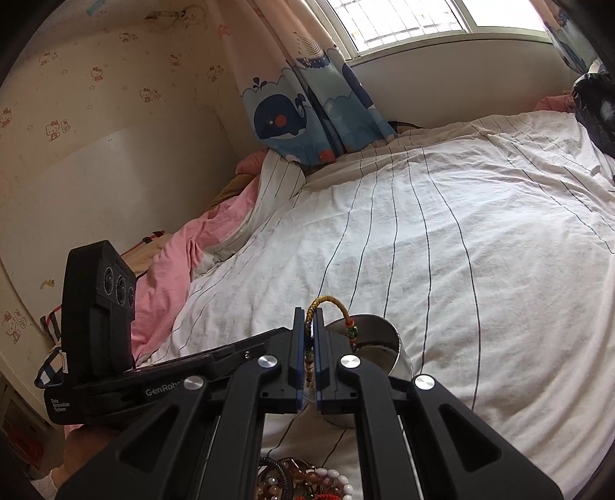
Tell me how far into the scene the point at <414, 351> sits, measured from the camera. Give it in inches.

approx. 8 inches

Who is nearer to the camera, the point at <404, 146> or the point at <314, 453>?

the point at <314, 453>

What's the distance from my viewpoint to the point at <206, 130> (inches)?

approx. 42 inches

